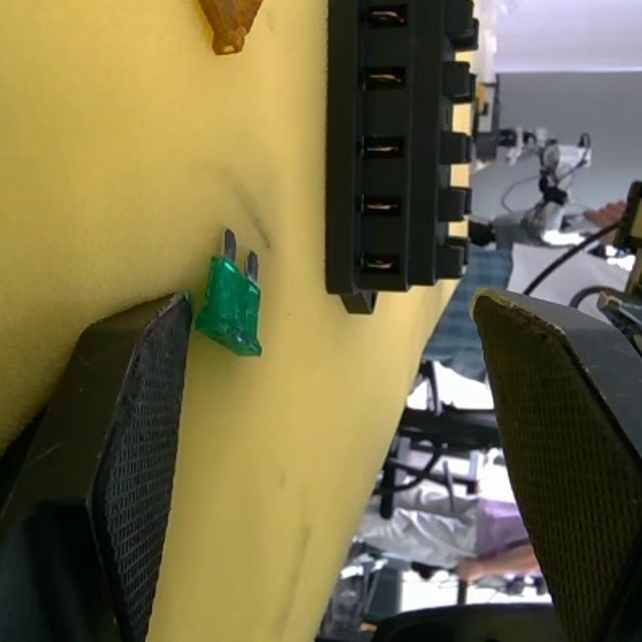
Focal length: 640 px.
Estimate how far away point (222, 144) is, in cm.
11.2
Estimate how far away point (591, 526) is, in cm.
6.3
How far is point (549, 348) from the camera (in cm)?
7.2
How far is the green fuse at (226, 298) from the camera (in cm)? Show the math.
Actual size ~ 2.1 cm
Edge pixels: (225, 230), (228, 350)
Apparent size = sqrt((228 - 225)**2 + (350 - 230)**2) = 120 px
Depth = focal length * actual size / apparent size = 640 * 2.1 / 120 = 11.2 cm
